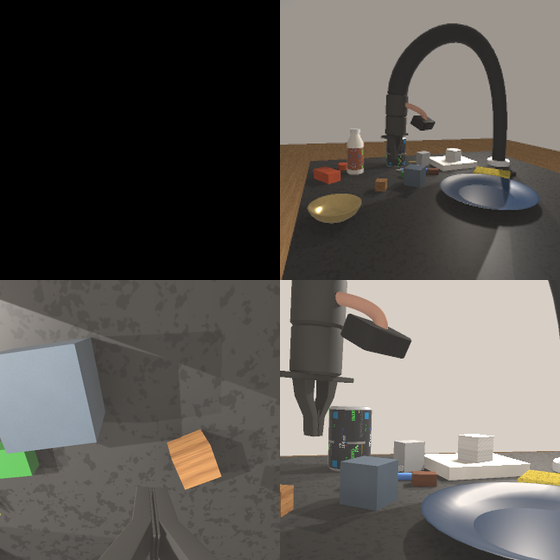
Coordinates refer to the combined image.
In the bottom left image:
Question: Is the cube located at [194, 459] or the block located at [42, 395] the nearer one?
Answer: block

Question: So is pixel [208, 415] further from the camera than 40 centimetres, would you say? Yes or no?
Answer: No.

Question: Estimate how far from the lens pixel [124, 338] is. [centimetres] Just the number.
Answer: 16.9

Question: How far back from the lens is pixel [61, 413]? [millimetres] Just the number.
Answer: 131

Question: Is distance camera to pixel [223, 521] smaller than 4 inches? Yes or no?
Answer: No.

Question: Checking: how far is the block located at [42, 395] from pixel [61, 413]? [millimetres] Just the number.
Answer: 12

